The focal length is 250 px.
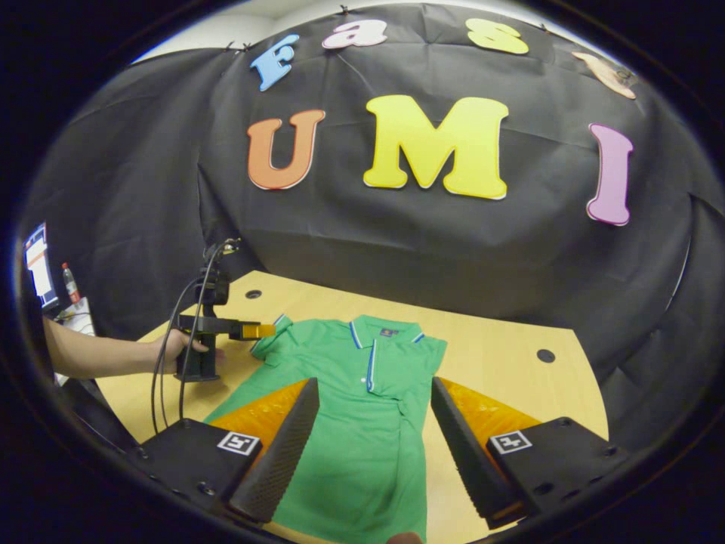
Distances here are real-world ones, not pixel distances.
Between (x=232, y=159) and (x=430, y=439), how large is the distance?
105.4 cm

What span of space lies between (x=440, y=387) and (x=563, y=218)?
570 mm

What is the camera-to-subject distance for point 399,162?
0.545 m

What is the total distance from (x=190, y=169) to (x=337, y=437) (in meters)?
1.084

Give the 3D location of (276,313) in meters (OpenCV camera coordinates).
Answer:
(-0.232, 0.123, 0.607)

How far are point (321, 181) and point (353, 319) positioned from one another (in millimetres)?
441

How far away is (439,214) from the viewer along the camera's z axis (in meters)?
0.551

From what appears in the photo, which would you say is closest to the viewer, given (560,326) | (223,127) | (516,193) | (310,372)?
(310,372)

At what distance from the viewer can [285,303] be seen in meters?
0.657

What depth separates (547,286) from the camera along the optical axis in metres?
0.500

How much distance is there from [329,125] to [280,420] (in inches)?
28.92

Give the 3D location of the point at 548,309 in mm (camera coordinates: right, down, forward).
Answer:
(521, 116, 521)

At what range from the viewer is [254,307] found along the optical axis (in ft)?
2.053

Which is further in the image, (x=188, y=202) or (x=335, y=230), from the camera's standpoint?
(x=188, y=202)

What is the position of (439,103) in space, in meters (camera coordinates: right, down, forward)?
(0.185, -0.486, 0.444)

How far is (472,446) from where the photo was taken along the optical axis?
0.208ft

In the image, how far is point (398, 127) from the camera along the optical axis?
0.509 metres

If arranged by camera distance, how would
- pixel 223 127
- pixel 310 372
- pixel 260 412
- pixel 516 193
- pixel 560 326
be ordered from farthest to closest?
pixel 223 127 → pixel 560 326 → pixel 516 193 → pixel 310 372 → pixel 260 412

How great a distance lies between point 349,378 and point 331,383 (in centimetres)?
3.7

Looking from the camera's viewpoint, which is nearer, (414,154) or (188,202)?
(414,154)

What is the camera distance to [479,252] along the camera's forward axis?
543 millimetres

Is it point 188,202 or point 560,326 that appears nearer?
point 560,326

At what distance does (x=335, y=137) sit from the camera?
0.577 m
